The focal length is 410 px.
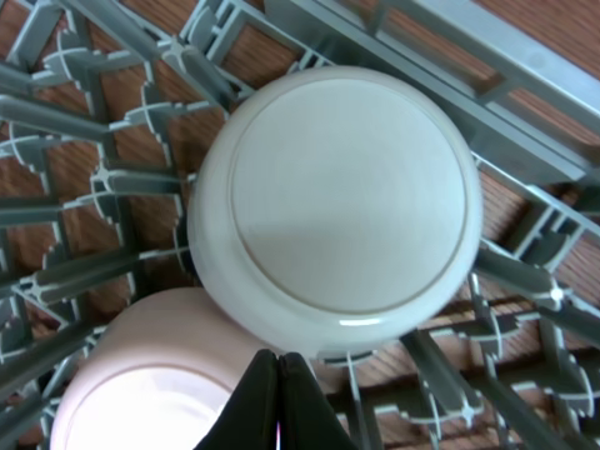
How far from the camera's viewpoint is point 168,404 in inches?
5.79

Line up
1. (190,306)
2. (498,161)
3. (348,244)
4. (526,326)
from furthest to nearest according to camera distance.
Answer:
(526,326)
(498,161)
(190,306)
(348,244)

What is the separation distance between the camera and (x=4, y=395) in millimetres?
161

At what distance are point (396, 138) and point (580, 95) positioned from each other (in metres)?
0.059

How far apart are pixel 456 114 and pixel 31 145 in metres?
0.219

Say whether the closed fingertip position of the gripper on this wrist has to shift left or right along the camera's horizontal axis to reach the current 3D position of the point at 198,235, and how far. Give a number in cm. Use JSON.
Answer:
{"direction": "left", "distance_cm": 3.0}

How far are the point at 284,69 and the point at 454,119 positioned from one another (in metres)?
0.099

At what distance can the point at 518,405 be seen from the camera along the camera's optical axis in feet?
0.666

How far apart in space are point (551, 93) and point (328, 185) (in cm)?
7.9

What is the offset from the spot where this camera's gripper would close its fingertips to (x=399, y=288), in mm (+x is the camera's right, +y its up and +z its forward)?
(38, 13, 40)

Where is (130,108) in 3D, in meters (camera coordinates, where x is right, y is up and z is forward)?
(-0.099, 0.069, 0.233)

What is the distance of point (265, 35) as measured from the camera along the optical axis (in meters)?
0.231

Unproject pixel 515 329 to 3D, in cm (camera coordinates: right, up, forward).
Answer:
(10.9, -5.3, 20.9)

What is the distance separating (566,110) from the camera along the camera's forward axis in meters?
0.140

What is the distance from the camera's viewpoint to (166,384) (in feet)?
0.480

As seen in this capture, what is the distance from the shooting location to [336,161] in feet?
0.446

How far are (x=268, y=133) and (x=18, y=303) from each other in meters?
0.195

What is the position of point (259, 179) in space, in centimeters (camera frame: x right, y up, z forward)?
(-1.4, 1.5, 13.4)

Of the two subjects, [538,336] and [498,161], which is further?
[538,336]

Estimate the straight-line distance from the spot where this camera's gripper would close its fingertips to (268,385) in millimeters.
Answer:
21

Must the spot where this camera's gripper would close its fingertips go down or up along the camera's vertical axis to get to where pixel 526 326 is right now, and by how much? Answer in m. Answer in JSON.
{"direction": "down", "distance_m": 0.025}

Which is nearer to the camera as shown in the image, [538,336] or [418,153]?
[418,153]

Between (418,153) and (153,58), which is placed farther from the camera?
(153,58)

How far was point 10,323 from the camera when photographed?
0.222 metres

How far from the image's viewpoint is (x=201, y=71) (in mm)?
163

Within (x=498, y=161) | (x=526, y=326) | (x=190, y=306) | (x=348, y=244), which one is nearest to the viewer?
(x=348, y=244)

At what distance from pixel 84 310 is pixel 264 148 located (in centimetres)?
17.0
